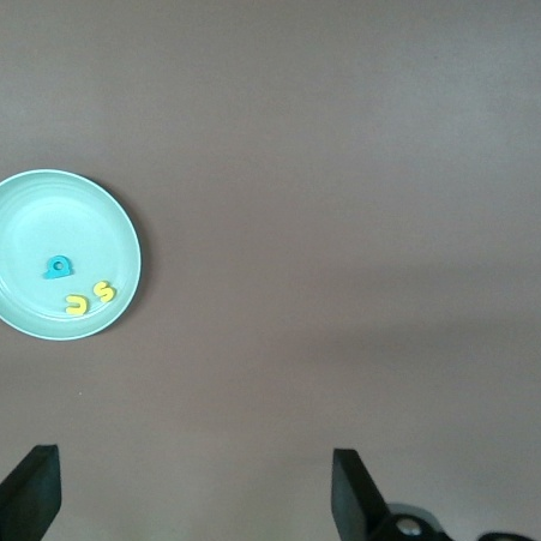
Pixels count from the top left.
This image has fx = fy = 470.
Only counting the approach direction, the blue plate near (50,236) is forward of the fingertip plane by 0.39 m.
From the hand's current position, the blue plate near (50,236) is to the left.
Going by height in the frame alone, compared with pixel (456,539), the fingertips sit higher.
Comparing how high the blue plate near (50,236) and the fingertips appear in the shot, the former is higher.
